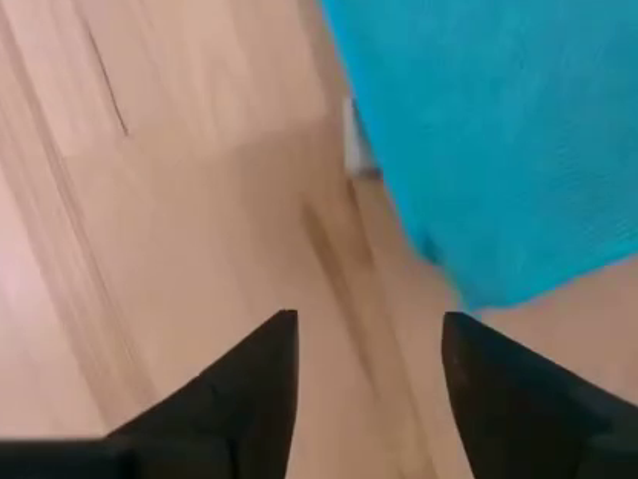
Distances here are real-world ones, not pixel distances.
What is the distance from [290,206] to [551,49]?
0.09m

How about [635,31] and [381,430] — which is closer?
[635,31]

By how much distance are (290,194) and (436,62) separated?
0.205 feet

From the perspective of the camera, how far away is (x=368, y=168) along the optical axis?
0.535ft

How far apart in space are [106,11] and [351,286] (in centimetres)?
12.5

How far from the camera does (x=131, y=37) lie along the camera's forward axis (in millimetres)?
171

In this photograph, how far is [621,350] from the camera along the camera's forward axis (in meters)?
0.16

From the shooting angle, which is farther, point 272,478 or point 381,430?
point 381,430

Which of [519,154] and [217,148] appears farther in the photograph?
[217,148]

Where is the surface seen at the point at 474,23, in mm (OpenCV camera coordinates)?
(45, -62, 144)

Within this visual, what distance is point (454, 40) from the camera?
0.15 meters

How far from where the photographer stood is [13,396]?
8.48 inches

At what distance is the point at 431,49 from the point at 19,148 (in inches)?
5.99

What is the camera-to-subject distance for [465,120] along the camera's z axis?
5.90 inches

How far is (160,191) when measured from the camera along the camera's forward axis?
0.593ft

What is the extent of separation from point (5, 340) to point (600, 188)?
23.1 centimetres

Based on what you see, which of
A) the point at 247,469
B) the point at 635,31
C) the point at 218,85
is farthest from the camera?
the point at 218,85

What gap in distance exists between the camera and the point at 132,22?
16.9 cm

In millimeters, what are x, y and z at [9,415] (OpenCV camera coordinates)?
(-134, 76, 218)

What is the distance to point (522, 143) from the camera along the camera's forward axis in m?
0.15

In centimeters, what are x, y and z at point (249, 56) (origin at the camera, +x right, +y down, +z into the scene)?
(-2.3, -6.0, 16.4)

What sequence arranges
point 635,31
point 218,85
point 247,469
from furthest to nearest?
1. point 218,85
2. point 635,31
3. point 247,469

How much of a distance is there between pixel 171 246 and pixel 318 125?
2.76 inches
